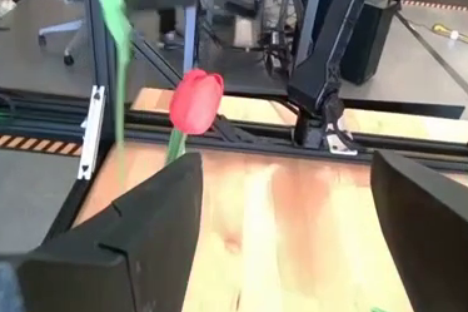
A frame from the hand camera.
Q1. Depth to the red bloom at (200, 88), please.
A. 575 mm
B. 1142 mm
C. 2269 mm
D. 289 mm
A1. D. 289 mm

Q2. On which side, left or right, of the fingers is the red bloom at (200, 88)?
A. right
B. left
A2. B. left

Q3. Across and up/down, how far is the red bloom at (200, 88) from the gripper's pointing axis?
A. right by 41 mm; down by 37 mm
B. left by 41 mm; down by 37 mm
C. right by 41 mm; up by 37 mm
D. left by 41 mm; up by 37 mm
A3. B. left by 41 mm; down by 37 mm

